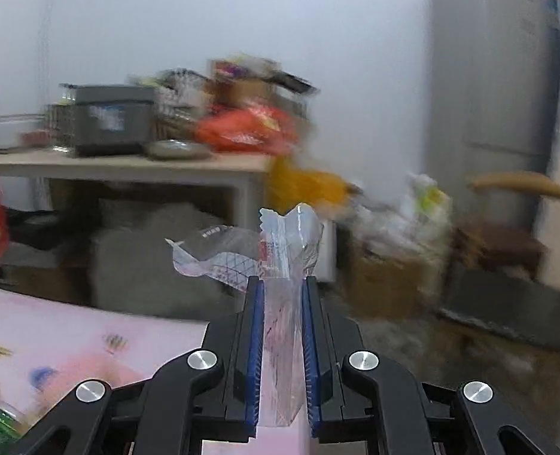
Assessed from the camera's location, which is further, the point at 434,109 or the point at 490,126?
the point at 434,109

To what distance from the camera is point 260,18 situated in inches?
74.30

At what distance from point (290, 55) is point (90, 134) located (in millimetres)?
1415

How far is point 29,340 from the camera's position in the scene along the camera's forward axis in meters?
0.507

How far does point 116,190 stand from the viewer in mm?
1918

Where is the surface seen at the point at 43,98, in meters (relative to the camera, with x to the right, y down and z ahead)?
(-1.638, -0.857, 2.055)

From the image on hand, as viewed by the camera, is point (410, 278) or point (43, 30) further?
point (43, 30)

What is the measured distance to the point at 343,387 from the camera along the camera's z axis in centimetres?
7.7

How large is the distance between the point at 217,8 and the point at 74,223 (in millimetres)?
1482

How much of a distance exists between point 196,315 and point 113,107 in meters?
0.858

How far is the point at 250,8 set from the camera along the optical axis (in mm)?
1873

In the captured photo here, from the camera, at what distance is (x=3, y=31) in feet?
4.989

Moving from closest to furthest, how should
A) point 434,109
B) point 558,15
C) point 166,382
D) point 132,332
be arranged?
point 166,382, point 132,332, point 558,15, point 434,109

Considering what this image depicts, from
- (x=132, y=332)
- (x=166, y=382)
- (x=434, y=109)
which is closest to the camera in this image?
(x=166, y=382)

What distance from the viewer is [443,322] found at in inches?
31.98

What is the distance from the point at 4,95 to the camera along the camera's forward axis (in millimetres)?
1675

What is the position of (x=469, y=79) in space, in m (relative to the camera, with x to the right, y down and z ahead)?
(0.876, -0.672, 1.444)

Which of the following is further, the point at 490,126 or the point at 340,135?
the point at 340,135

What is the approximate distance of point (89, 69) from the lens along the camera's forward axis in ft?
6.555

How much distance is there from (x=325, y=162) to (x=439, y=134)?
26.76 inches

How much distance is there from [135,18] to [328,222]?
1.703m

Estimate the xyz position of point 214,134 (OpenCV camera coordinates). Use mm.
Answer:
(-185, -259, 1004)

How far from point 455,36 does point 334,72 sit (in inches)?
28.32
